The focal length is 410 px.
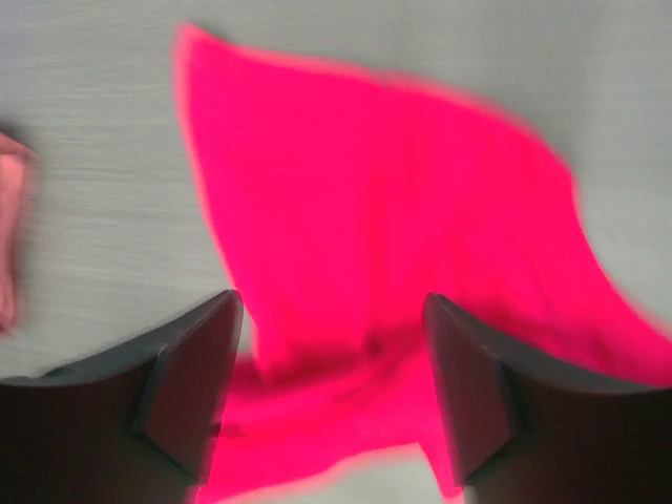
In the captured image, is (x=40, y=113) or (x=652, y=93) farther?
(x=40, y=113)

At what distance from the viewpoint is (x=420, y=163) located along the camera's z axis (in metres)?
0.28

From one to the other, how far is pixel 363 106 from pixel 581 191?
0.498ft

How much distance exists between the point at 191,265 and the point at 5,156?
8.29 inches

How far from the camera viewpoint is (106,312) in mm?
394

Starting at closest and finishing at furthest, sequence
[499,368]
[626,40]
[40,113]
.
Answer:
[499,368] < [626,40] < [40,113]

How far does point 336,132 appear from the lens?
0.960ft

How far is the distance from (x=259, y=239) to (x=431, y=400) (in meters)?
0.17

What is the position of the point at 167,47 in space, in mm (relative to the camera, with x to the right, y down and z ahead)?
(-137, -164, 327)

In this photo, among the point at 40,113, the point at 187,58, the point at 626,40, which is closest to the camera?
the point at 626,40

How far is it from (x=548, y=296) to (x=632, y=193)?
0.08m

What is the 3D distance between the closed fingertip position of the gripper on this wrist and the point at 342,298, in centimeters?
15.6

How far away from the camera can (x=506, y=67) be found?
258 millimetres

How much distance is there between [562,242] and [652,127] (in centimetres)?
8.3

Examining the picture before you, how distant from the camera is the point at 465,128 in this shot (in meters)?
0.26

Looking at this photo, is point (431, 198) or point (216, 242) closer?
point (431, 198)

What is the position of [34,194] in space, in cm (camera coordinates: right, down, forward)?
(-29.6, -5.5, 39.7)

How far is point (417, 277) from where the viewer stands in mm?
289

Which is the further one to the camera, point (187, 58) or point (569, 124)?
point (187, 58)

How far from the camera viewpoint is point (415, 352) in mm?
290

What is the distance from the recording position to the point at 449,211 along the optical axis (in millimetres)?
276

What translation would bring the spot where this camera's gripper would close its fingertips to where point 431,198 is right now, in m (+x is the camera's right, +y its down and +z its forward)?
(0.066, -0.054, 0.130)

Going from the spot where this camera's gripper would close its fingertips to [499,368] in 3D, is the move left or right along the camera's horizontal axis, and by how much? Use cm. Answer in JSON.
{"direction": "right", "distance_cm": 3.6}

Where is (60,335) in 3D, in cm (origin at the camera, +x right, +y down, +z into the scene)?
(-28.5, 8.6, 41.8)

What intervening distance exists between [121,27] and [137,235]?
0.570ft

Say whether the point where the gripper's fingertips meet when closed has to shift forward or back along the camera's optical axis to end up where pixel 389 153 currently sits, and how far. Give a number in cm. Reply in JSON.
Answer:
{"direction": "forward", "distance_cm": 13.4}

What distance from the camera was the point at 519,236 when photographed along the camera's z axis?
0.27m
